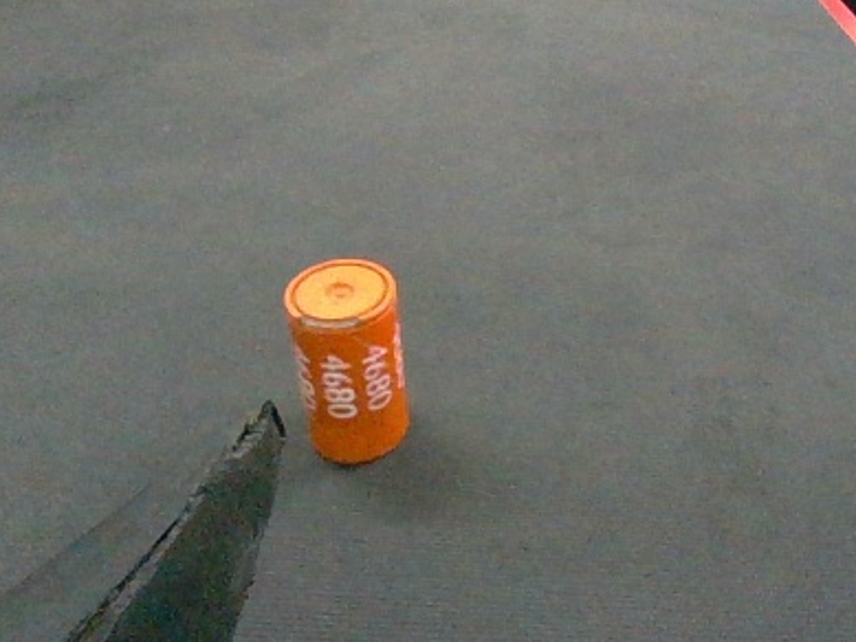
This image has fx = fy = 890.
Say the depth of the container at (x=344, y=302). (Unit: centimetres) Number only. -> 36.5
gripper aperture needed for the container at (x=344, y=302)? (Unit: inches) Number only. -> 1.7
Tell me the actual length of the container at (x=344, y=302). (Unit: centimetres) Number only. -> 9.1
